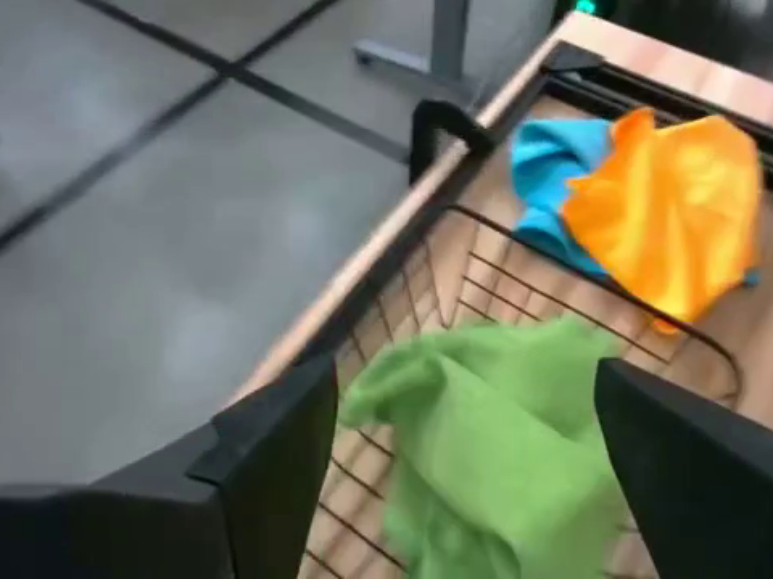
end effector centering move for the green towel at (506, 496)	30 mm to the right, then 130 mm down.
end effector centering move for the blue towel at (562, 145)	121 mm to the right, then 19 mm up.
distance from fingertips to the orange towel at (659, 211)	414 mm.
fingertips to the green towel at (506, 496) along approach axis	115 mm.
distance from camera to the blue towel at (562, 145)	502 mm.
